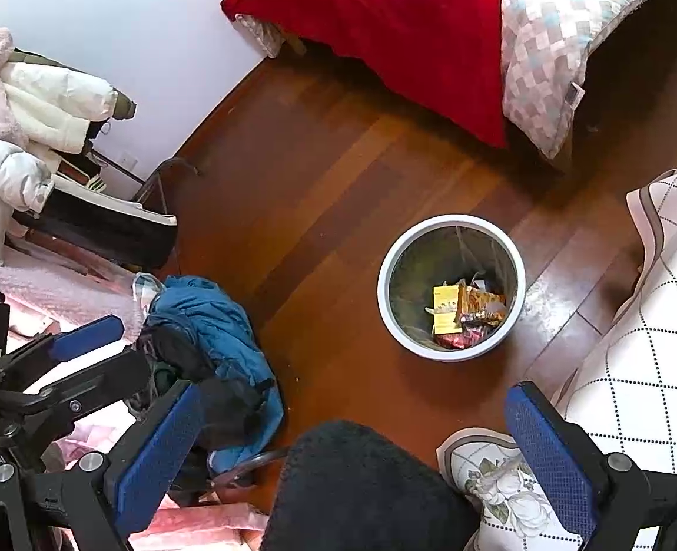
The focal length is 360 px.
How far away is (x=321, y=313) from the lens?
37.97 inches

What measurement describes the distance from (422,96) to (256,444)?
0.994 m

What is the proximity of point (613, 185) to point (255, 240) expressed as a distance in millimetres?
1072

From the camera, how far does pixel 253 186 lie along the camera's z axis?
1.286 metres

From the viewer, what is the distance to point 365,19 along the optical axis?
77.7 centimetres

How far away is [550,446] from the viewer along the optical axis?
0.075 meters

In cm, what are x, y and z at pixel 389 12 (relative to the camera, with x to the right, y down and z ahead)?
(11.1, -61.5, 68.4)

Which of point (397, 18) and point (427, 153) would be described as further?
point (427, 153)

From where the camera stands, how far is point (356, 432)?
0.399 meters

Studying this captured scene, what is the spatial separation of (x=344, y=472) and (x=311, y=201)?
893 mm

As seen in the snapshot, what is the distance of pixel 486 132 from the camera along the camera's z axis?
2.564 feet

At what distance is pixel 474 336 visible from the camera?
659 millimetres

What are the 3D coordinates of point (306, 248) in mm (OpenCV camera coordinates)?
(-94, -77, 1065)

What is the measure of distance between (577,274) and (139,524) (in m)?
0.845

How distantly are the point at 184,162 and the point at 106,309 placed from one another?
3.426ft

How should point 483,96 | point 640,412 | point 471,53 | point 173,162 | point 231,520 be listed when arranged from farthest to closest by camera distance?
1. point 173,162
2. point 231,520
3. point 483,96
4. point 471,53
5. point 640,412

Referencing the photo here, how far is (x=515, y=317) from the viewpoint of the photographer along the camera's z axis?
482 millimetres

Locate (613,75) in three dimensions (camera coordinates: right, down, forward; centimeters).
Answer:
(84.1, -62.7, 75.5)

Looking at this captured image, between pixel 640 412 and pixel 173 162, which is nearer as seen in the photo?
pixel 640 412

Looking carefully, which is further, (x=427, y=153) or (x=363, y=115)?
(x=363, y=115)

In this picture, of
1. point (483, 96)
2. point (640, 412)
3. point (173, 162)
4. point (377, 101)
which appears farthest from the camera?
point (173, 162)

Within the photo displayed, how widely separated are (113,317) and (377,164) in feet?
3.112

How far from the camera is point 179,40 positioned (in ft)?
4.127
